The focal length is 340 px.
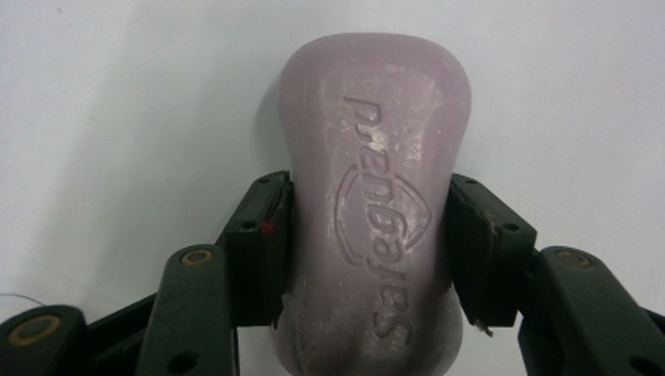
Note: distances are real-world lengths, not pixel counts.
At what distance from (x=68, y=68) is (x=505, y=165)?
14.5 centimetres

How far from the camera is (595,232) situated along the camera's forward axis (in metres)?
0.11

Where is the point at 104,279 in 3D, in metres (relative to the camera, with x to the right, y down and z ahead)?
(-0.074, 0.030, 0.110)

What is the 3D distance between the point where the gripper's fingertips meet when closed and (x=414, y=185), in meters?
0.04

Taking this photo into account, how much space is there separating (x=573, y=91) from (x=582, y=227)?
0.04m

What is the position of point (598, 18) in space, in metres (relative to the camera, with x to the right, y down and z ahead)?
(0.085, -0.054, 0.107)

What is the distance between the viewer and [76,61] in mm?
110

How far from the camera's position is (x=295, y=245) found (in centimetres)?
8.0

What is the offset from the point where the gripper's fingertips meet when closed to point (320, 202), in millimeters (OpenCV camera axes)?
(-13, -3, -38)

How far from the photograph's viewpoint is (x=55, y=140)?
110 mm

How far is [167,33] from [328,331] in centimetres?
10.3

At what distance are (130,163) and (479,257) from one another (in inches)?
4.17

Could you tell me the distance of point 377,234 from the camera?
7.2 centimetres

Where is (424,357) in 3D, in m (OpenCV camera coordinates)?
(0.020, 0.037, 0.074)

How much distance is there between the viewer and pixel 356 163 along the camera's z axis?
0.242 ft

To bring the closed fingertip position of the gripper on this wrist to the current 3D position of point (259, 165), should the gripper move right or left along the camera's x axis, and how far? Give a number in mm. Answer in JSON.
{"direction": "left", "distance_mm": 33}

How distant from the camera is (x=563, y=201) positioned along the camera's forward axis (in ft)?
0.35

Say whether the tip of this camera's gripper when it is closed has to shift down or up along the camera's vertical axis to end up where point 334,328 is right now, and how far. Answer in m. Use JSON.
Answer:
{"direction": "down", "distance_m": 0.023}

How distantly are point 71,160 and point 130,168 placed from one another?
20 mm

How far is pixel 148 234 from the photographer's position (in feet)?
0.36

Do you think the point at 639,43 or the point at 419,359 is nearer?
the point at 419,359

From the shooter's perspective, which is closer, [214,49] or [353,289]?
[353,289]

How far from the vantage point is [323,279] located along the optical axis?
0.07 m
